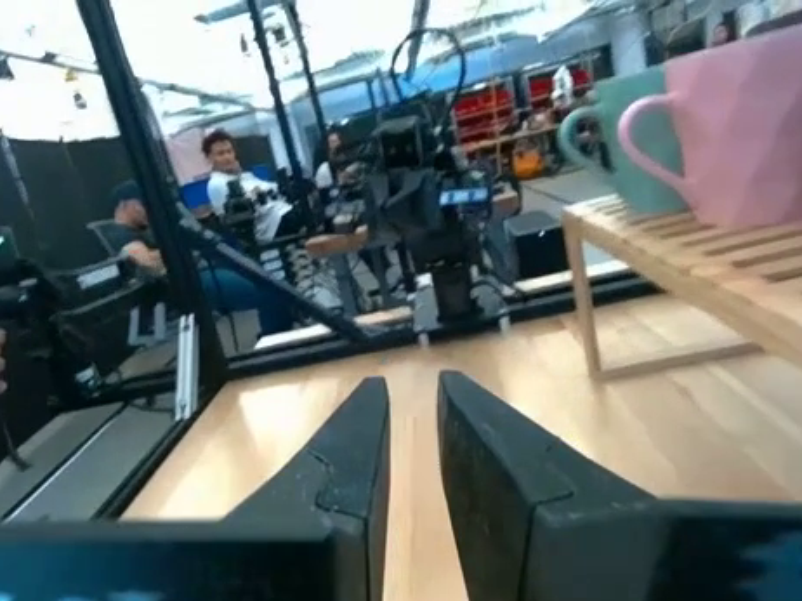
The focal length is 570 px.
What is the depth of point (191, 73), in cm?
406.2
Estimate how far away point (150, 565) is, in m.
0.035
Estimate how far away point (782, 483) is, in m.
0.349
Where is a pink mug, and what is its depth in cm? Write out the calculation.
Pixel: (750, 94)
Opposite edges: (727, 45), (768, 223)
Size in the image = sqrt((768 - 727)^2 + (223 - 45)^2) = 183 px
Actual size: about 9.4 cm
Distance from the camera = focal length * actual size / size in the image = 570 * 9.4 / 183 = 29.3 cm
